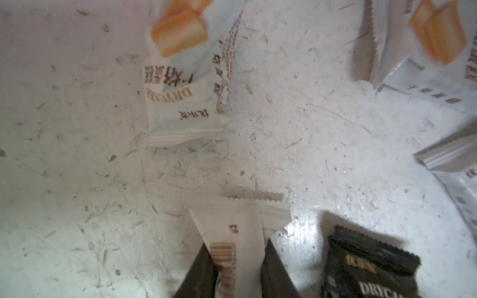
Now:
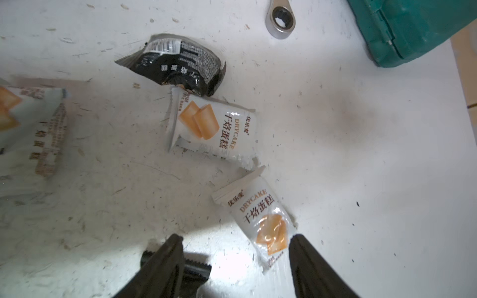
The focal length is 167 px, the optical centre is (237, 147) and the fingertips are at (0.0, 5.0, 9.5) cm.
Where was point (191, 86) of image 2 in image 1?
out of view
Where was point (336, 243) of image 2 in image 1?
out of view
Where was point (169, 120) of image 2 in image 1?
[376, 36]
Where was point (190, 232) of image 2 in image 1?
[381, 207]
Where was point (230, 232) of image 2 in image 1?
[438, 215]
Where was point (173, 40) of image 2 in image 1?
out of view
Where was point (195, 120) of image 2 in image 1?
[427, 31]
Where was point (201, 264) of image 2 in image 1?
[400, 250]
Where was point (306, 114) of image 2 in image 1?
out of view
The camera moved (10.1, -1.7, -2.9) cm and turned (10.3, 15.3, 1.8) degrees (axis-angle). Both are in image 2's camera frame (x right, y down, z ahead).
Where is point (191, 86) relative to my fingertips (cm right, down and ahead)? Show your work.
Same point in image 1: out of view, so can't triangulate
Depth by eye: about 14.0 cm
Right of the camera: about -3.9 cm
Down from the camera: about -4.8 cm
From the fingertips = (right, down, depth) - fingertips = (-3.9, -4.8, 14.0) - (0.0, 5.0, 9.5) = (-3.9, -9.8, 4.5) cm
Is that point where the fingertips would close? no
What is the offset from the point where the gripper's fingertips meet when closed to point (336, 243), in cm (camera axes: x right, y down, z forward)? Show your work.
Same point in image 1: out of view, so can't triangulate
Depth by eye: about 17.9 cm
Right of the camera: about 10.6 cm
Down from the camera: about 9.7 cm
From the fingertips = (right, down, depth) - fingertips = (10.6, 9.7, 17.9) - (0.0, 5.0, 9.5) = (10.6, 4.7, 8.4) cm
Is that point where the fingertips would close? no
